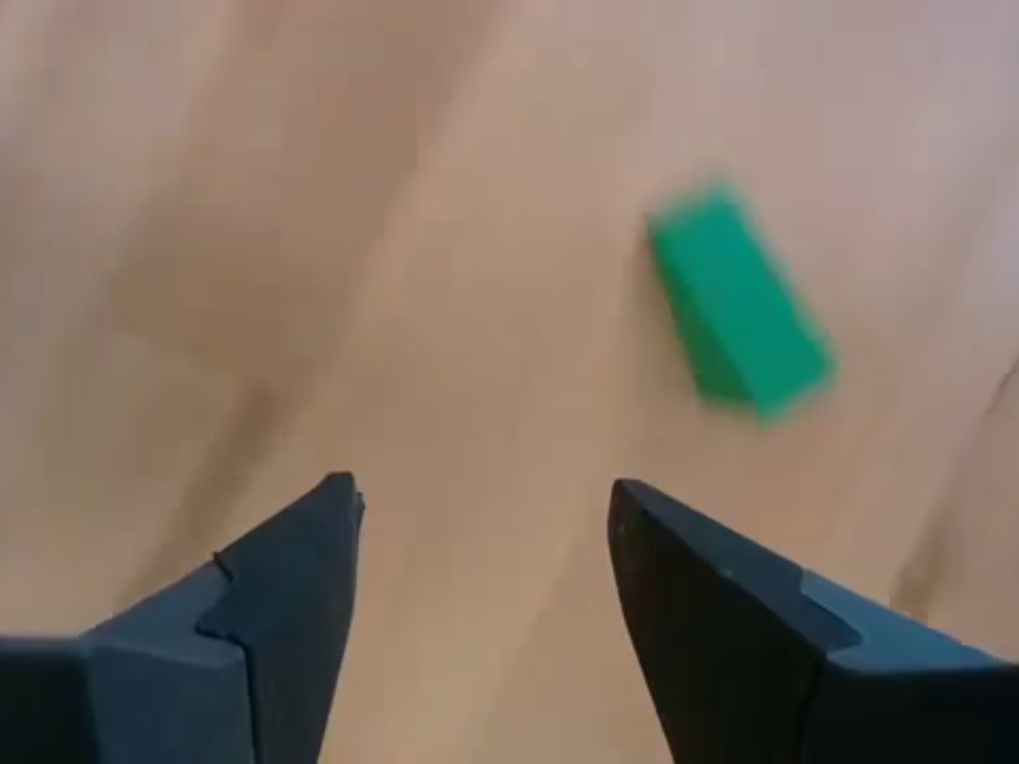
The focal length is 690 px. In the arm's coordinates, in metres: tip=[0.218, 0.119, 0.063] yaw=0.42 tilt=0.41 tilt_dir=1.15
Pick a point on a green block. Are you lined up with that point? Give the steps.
Green block: at (739, 325)
Where the gripper would land: (376, 441)
Error right in the image ≈ 0.101 m
Error up in the image ≈ 0.030 m
Image right, in the arm's axes = (cos(yaw), sin(yaw)) = (cos(0.42), sin(0.42)) = (0.913, 0.408)
Image up, in the arm's axes = (-sin(yaw), cos(yaw)) = (-0.408, 0.913)
Move = error right * image right + error up * image up = 0.101 * (0.913, 0.408) + 0.030 * (-0.408, 0.913) = (0.080, 0.069) m
Goal = tip + move = (0.218, 0.119) + (0.080, 0.069) = (0.298, 0.188) m
Length of the move = sqrt(0.080^2 + 0.069^2) = 0.106 m
Lined up (within 0.02 m)? 0.106 >= 0.02, so no
